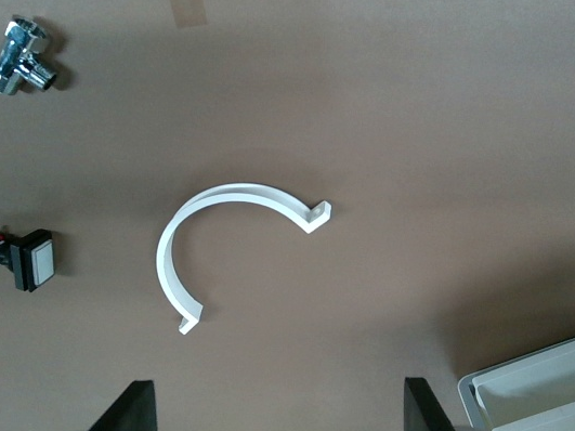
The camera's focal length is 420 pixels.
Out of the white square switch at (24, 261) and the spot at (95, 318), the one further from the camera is the spot at (95, 318).
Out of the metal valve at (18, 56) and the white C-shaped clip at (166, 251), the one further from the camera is the white C-shaped clip.
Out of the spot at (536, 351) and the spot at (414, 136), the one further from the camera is the spot at (536, 351).
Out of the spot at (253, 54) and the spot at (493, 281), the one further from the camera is the spot at (493, 281).
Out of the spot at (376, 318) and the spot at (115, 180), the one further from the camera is the spot at (376, 318).
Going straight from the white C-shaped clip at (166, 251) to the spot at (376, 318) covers 9 inches.
